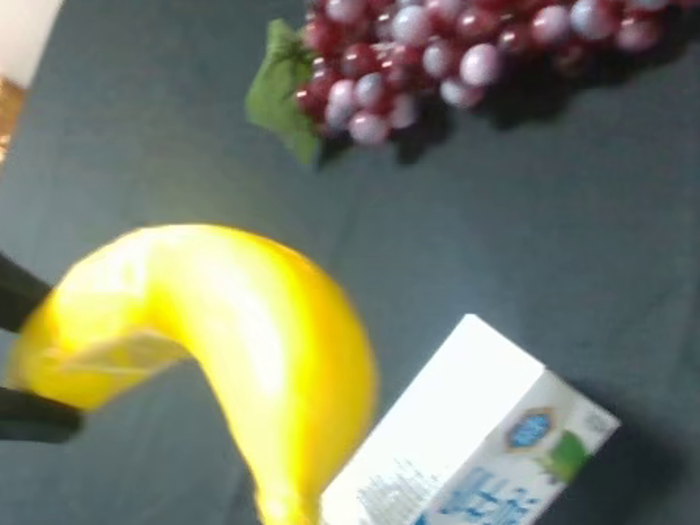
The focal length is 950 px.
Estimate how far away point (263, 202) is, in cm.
57.2
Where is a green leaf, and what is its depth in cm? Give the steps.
Position in the image: (285, 71)
Edges: (271, 23), (285, 144)
Apparent size = sqrt((285 - 271)**2 + (144 - 23)**2) = 122 px
Actual size ~ 6.6 cm
Depth = focal length * actual size / apparent size = 950 * 6.6 / 122 = 51.4 cm
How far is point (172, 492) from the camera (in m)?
0.535
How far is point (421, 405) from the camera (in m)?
0.363
